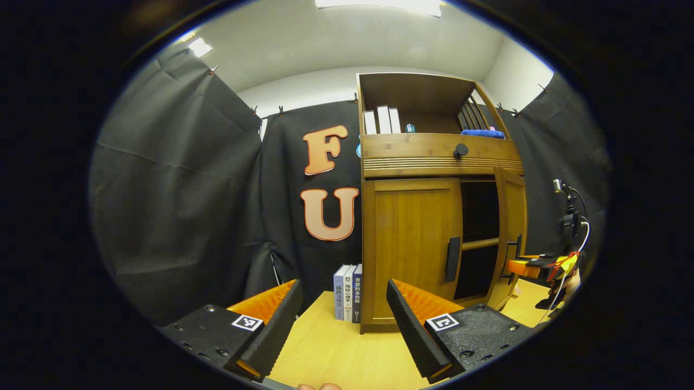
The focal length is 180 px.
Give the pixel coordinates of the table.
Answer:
[335, 352]

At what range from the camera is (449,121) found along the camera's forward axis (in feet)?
2.652

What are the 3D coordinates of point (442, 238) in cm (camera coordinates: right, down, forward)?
(25.7, 12.8, 40.6)

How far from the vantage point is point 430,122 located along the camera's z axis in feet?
2.720

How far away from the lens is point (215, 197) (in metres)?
0.603

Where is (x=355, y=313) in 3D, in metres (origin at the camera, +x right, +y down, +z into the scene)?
(0.035, 0.536, 0.553)

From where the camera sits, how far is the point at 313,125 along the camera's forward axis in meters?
1.059

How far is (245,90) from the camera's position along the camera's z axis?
80.59 inches

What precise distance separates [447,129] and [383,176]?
0.703 meters

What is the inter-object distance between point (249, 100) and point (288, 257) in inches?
100.43

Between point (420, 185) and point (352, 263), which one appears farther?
point (352, 263)

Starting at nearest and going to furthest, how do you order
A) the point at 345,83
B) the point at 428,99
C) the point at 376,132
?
1. the point at 376,132
2. the point at 428,99
3. the point at 345,83

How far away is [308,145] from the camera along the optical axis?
1.025 m

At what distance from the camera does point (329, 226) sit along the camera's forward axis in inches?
37.81

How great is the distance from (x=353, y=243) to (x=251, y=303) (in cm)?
88.4

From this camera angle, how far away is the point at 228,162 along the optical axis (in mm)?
717

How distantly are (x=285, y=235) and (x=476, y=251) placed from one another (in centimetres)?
98.4

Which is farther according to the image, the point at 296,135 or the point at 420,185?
the point at 296,135
